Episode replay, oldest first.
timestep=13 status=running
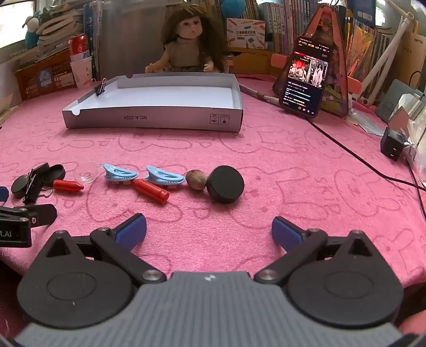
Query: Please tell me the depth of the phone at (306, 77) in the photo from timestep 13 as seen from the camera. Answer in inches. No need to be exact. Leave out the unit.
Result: 13
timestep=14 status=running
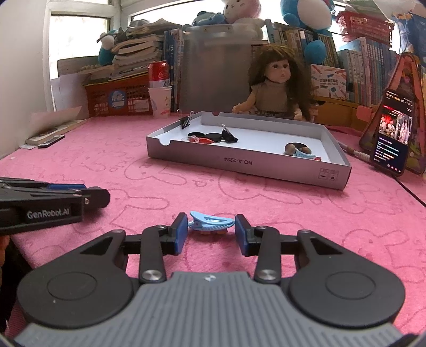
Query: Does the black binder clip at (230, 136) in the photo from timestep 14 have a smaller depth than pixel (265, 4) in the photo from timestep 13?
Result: Yes.
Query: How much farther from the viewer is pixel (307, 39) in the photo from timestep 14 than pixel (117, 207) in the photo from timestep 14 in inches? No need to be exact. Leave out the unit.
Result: 11
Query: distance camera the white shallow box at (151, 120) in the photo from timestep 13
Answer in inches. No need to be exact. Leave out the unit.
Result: 11
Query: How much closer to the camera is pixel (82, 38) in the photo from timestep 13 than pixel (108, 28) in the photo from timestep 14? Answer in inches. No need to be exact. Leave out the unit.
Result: 13
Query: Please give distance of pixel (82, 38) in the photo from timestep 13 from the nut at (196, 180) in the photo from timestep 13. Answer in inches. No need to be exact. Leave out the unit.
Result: 23
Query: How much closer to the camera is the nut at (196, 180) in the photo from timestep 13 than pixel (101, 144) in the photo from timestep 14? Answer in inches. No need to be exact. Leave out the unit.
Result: 8
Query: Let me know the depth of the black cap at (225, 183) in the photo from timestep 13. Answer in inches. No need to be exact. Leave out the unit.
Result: 7
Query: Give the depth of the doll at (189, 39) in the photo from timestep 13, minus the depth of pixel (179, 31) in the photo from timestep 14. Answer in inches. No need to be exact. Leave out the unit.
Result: -4
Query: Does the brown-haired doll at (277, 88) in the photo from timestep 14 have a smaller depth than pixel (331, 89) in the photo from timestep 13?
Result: No.
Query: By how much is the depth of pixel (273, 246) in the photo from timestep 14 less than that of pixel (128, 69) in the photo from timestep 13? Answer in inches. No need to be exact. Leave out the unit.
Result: 18
